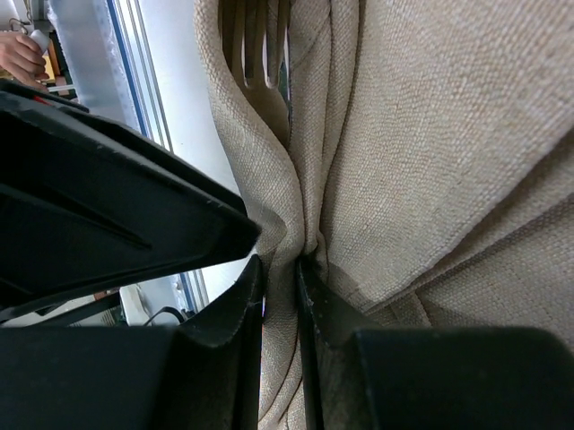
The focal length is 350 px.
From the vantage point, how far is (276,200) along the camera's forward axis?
11.5 cm

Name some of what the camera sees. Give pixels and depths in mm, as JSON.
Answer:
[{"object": "fork", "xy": [256, 46], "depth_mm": 109}]

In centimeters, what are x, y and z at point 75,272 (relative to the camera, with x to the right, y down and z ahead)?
(-6.7, 1.8, 11.1)

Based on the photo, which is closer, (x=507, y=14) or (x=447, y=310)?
(x=507, y=14)

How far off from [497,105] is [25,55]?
842mm

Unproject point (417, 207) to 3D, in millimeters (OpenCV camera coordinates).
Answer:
(34, -2, 89)

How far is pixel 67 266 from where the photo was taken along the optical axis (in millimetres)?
110

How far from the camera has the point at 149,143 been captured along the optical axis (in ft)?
0.508

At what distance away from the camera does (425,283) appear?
0.097 metres

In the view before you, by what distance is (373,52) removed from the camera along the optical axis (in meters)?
0.091

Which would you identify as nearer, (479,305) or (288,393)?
(479,305)

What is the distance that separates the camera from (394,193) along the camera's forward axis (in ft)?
0.311

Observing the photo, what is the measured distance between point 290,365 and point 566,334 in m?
0.098

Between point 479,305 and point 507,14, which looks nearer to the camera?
point 507,14

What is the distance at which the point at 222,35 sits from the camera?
0.107 metres

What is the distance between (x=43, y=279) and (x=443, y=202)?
0.120 meters

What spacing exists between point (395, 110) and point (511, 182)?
0.113 feet

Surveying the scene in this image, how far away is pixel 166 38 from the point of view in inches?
8.52
